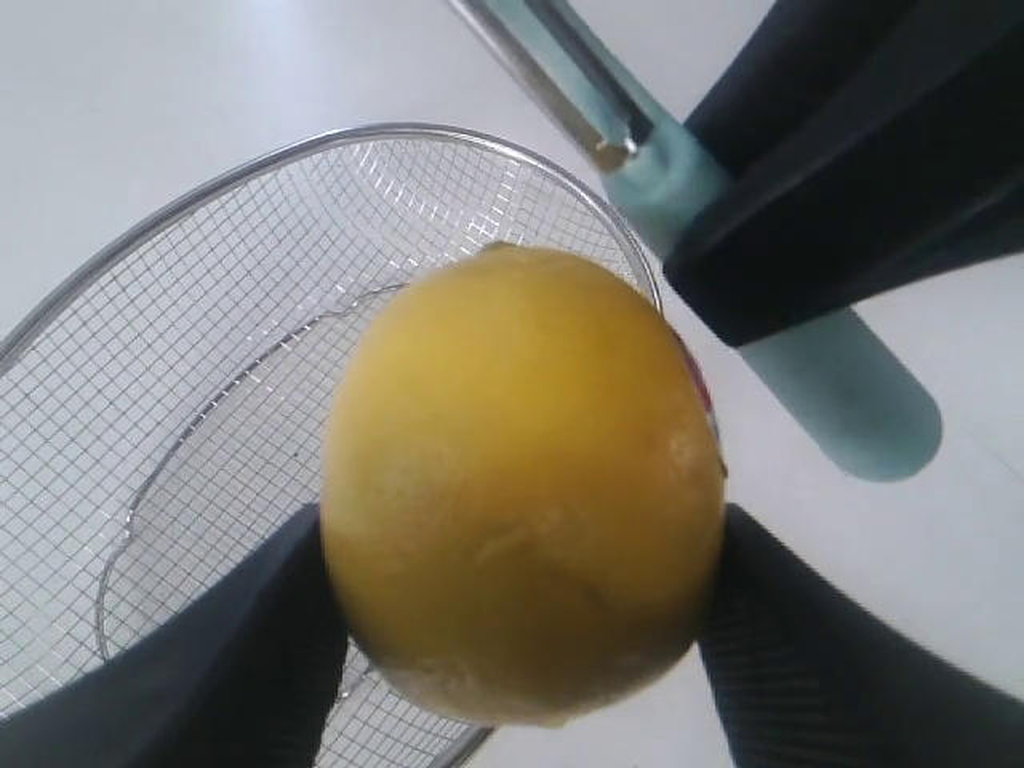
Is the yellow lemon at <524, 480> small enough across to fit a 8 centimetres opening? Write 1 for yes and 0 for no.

1

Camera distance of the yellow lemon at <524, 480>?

Maybe 8.8 centimetres.

